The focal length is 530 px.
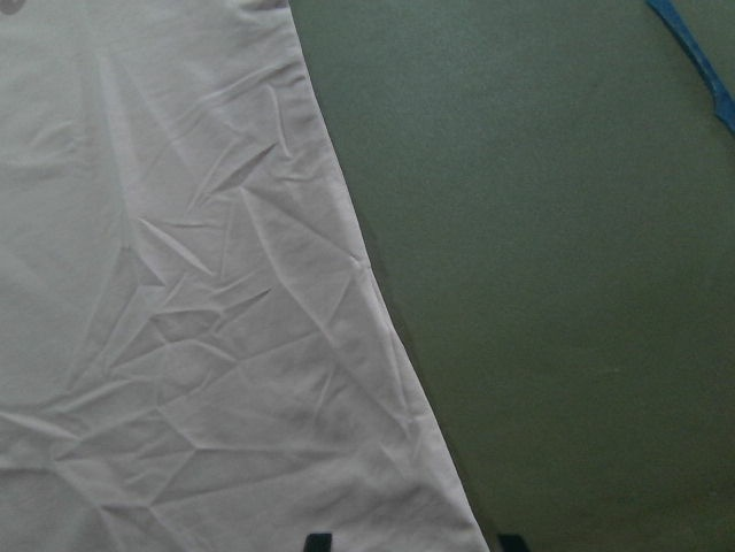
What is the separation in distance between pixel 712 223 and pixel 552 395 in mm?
96

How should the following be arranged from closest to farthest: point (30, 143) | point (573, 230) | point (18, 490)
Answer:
point (573, 230) → point (18, 490) → point (30, 143)

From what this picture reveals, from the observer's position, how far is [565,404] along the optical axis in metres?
0.211

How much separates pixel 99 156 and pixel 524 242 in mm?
228

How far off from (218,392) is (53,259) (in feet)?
0.398

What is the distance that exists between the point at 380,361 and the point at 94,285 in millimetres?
153

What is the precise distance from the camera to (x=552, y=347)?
0.217m

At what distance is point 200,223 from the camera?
0.872ft

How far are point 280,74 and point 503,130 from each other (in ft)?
0.393

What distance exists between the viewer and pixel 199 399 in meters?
0.243

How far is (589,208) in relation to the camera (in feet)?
0.751

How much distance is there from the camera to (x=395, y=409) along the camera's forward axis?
0.730 ft

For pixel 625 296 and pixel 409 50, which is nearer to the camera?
pixel 625 296

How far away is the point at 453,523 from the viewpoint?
20.8 centimetres

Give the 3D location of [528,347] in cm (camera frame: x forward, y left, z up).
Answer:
(21.9, -6.6, -3.0)

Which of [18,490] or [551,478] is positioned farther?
[18,490]

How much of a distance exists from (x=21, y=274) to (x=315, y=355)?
0.170m

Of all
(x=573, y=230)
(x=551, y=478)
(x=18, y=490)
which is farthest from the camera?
(x=18, y=490)

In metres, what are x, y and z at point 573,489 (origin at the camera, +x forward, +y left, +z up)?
(0.203, -0.078, -0.082)

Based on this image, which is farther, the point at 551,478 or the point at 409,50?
the point at 409,50

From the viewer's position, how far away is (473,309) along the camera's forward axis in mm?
228

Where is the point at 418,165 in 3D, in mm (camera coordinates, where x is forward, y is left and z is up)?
(250, -23, 51)

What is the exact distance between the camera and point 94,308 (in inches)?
10.45
